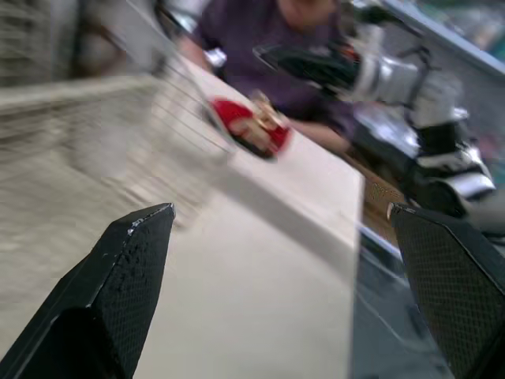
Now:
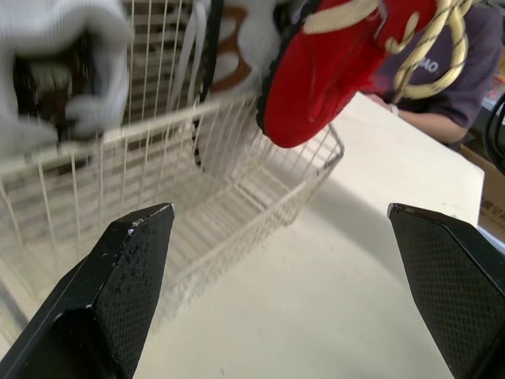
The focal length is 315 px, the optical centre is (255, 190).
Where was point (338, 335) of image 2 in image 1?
[239, 338]
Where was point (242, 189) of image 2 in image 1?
[133, 195]
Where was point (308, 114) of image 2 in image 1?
moved
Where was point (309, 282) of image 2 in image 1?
[208, 287]
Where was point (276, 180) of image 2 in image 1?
[171, 185]
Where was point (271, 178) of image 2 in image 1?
[165, 183]
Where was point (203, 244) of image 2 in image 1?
hidden
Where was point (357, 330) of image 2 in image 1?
[258, 330]
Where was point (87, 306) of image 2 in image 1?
on the gripper
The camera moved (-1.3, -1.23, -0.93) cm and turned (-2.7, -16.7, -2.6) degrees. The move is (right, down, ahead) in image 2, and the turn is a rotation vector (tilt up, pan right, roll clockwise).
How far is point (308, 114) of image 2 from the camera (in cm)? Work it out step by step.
Match in image 1: it moved, so can't triangulate
Depth by eye ≈ 18.9 cm
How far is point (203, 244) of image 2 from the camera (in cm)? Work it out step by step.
Match in image 1: hidden, so can't triangulate
Depth by eye ≈ 25.5 cm
